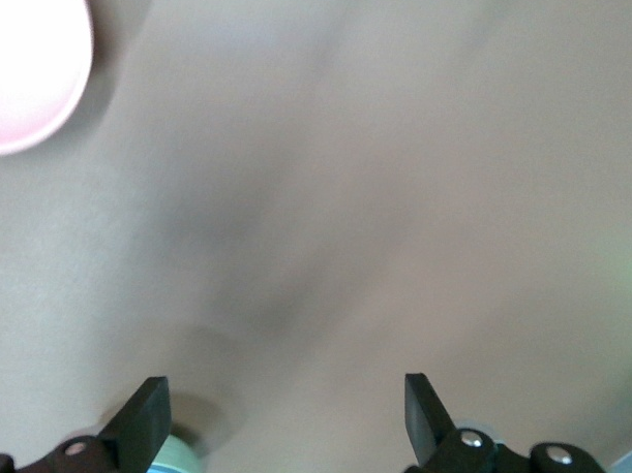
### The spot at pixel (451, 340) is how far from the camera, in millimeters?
413 mm

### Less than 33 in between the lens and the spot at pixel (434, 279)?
yep

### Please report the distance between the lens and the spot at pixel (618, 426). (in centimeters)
53.4 cm

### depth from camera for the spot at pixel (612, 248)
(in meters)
0.381 m

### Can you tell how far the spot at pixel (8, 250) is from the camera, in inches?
11.6 in

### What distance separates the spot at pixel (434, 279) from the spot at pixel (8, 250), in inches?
13.7 in

